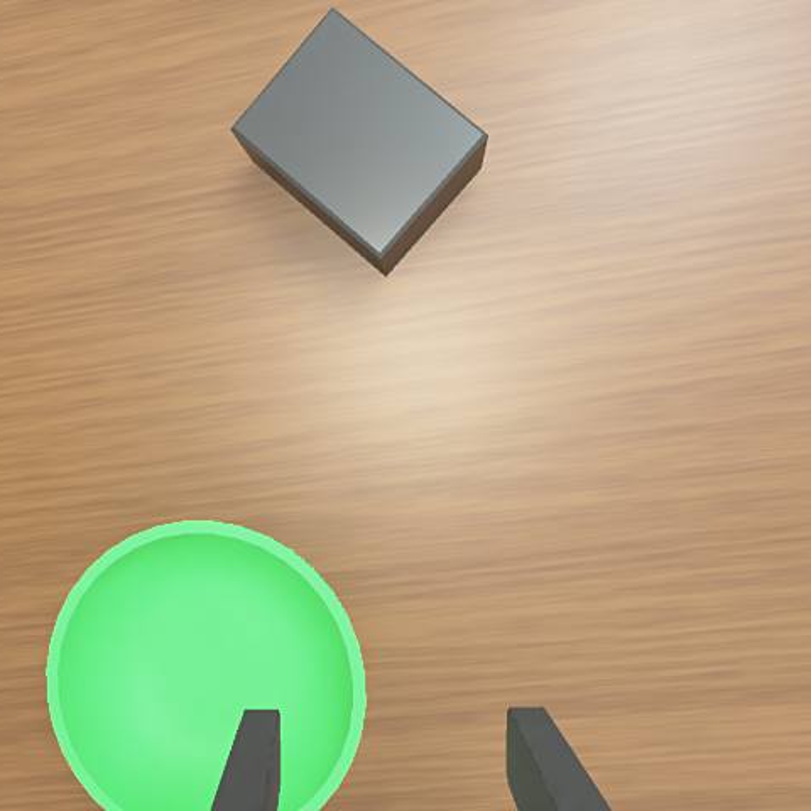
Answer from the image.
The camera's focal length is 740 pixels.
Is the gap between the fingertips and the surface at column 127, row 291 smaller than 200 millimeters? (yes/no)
yes
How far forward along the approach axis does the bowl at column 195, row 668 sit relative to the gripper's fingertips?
58 millimeters
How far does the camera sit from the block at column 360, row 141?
177 millimeters
